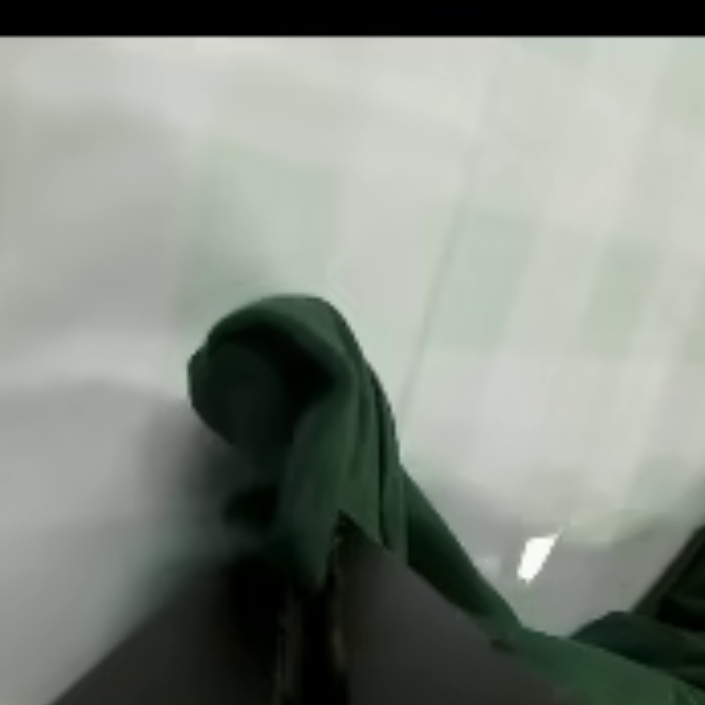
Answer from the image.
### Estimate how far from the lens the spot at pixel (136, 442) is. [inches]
7.8 in.

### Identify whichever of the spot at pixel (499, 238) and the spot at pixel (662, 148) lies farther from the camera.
The spot at pixel (662, 148).

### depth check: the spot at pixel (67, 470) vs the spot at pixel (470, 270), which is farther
The spot at pixel (470, 270).

